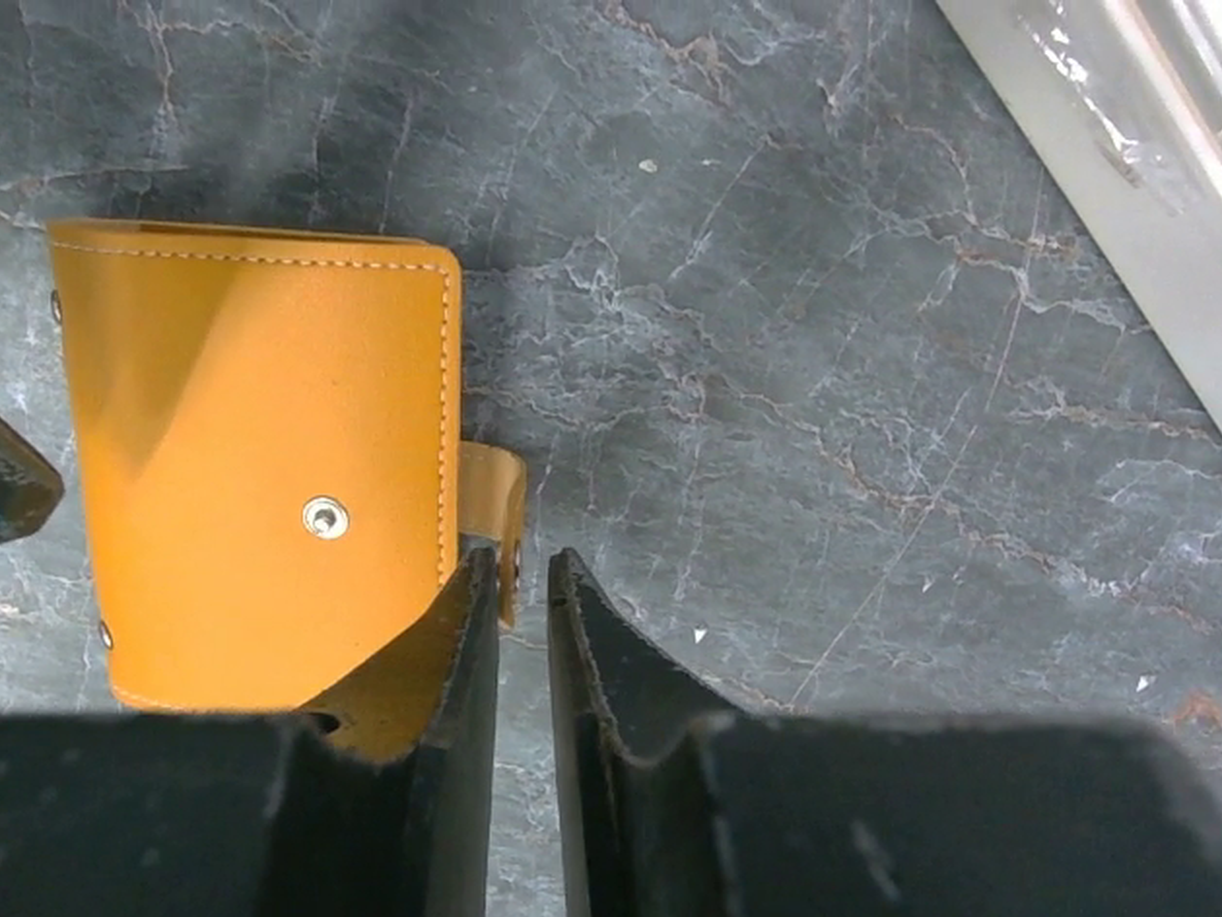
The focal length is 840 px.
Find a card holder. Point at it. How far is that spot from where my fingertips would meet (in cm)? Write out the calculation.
Where the fingertips would meet: pixel (523, 564), depth: about 15.0 cm
Card holder: pixel (286, 480), depth: about 15.7 cm
Forward = object depth - fingertip depth = 15.7 - 15.0 = 0.7 cm
Right of the fingertips: about -4.4 cm
Down from the fingertips: about -1.5 cm
Straight-line distance = sqrt(forward^2 + right^2 + down^2) = sqrt(0.7^2 + (-4.4)^2 + (-1.5)^2) = 4.7 cm
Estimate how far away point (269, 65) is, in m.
0.156
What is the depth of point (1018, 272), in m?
0.179
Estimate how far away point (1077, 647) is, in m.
0.215
